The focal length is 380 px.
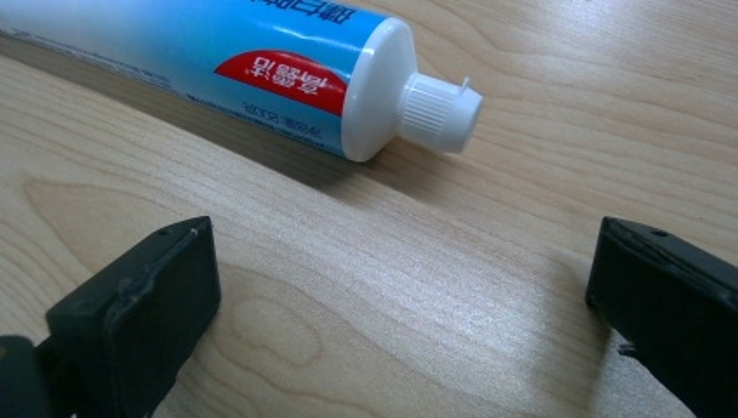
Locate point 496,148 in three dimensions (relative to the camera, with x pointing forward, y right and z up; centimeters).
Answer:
(11.8, 4.0, 1.9)

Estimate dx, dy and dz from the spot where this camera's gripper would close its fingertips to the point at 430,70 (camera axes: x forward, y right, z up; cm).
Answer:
(2.0, 1.3, 5.5)

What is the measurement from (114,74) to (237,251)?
0.09 metres

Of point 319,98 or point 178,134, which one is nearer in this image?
point 319,98

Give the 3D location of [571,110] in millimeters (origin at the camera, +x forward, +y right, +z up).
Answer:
(125, 67, 32)

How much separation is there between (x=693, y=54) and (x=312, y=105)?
0.14m

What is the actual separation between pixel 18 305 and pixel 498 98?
15.1cm

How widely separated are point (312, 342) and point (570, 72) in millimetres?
123

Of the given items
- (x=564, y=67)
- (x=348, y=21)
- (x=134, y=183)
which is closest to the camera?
(x=348, y=21)

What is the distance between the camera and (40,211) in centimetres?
10.9

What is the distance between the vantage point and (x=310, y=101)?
0.09 m

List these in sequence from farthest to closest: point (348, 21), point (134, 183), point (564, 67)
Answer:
point (564, 67)
point (134, 183)
point (348, 21)

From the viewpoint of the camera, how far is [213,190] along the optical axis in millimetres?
112

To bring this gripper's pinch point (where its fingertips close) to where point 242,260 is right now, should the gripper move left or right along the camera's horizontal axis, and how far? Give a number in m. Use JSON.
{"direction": "left", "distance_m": 0.043}

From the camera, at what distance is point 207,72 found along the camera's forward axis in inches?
3.92

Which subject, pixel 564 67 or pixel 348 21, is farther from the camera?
pixel 564 67

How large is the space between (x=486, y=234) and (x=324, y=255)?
4.5cm

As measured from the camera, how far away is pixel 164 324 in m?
0.06

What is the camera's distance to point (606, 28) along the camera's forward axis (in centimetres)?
14.2

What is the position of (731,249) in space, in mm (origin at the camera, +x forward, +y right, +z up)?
(103, 100, -11)

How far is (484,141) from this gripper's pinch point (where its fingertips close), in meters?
0.04

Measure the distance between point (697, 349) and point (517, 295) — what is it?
0.130 feet

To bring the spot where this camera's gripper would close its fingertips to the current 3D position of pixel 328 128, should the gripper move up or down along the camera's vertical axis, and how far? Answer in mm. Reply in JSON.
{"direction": "up", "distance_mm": 26}

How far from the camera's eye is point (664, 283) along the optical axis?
66 mm

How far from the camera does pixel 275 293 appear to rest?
0.10m

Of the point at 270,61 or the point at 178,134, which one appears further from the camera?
the point at 178,134

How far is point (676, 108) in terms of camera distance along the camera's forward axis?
125 millimetres
